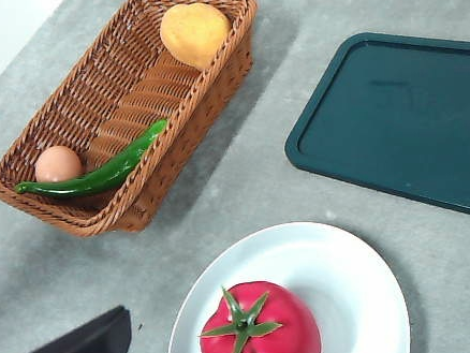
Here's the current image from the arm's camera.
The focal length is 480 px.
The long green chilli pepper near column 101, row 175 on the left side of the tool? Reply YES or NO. YES
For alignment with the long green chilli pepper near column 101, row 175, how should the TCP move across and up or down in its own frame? 19.5 cm left / 6.8 cm down
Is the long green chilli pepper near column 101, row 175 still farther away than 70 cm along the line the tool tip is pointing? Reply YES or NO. NO
